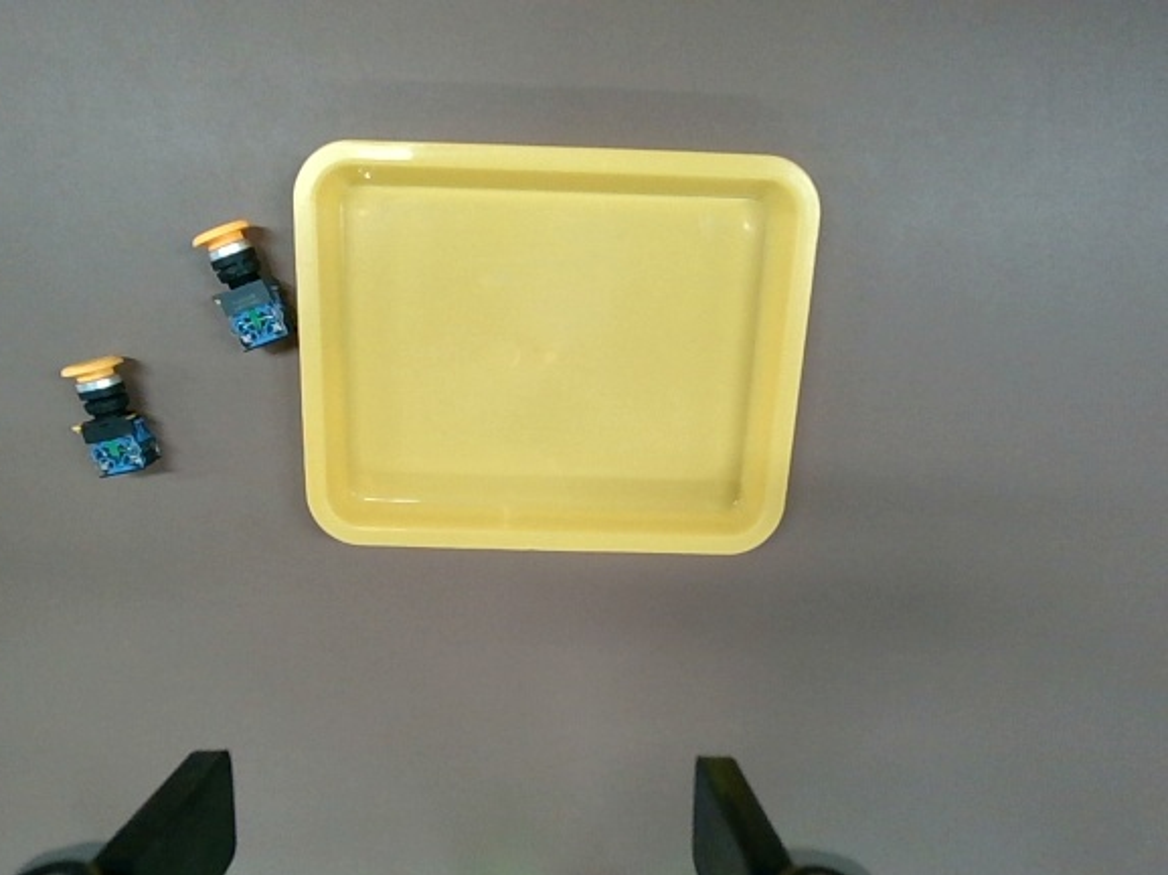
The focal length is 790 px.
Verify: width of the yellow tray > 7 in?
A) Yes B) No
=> A
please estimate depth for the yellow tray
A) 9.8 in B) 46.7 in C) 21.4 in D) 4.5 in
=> C
